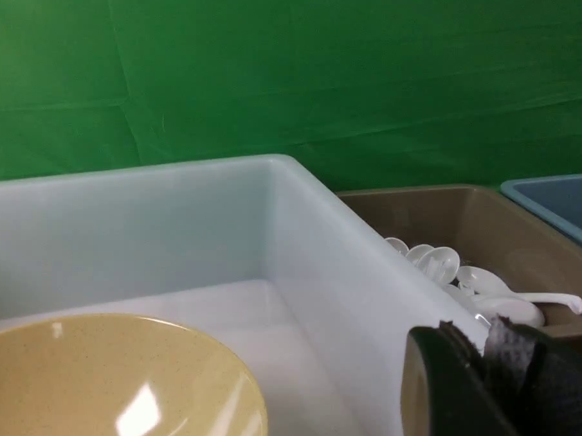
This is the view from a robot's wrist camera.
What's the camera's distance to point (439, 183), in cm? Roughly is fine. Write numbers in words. seventy-seven centimetres
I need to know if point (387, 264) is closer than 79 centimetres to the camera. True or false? true
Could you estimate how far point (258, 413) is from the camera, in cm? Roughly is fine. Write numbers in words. thirty-four centimetres
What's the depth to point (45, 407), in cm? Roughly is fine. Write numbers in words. thirty-nine centimetres
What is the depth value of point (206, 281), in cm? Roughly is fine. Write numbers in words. sixty-six centimetres
